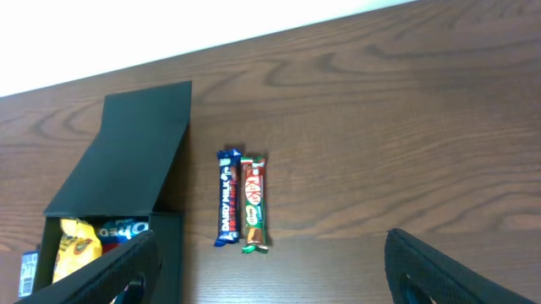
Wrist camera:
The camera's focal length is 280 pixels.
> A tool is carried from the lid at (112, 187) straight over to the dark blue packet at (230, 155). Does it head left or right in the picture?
Right
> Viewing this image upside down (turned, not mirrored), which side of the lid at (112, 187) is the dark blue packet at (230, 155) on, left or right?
Left
